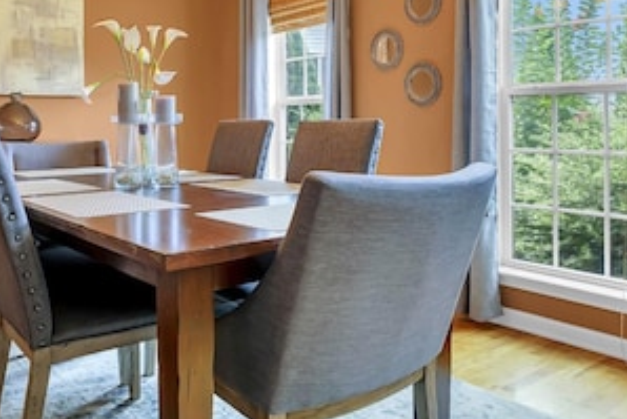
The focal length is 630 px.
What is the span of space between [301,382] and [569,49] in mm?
2165

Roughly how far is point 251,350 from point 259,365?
1.3 inches

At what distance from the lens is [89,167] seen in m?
3.02

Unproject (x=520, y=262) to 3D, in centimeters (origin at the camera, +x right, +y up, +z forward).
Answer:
(94, -23, 315)

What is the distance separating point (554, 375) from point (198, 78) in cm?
306

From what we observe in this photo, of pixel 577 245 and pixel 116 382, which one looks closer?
pixel 116 382

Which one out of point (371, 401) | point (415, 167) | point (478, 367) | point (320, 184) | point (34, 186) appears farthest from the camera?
point (415, 167)

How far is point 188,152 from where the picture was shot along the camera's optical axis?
15.1 ft

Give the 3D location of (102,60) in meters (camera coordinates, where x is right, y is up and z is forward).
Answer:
(-1.41, 0.99, 3.98)

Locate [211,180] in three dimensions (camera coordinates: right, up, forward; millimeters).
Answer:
(-404, 118, 2429)

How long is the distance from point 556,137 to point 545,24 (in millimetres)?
507

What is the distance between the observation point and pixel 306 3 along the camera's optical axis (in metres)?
3.89

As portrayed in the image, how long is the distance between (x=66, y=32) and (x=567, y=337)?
319cm

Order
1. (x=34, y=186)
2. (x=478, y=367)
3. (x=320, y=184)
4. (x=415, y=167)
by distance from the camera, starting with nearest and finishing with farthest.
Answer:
(x=320, y=184) < (x=34, y=186) < (x=478, y=367) < (x=415, y=167)

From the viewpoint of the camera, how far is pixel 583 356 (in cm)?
276

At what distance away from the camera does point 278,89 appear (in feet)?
14.1

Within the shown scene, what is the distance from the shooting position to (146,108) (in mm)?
2119

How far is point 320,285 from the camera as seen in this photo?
121 centimetres

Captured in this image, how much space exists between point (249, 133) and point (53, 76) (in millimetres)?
1759

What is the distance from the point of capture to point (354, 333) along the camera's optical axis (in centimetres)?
132

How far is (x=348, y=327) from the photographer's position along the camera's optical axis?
1.29m

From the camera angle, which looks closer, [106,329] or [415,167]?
[106,329]

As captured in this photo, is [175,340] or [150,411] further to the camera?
[150,411]
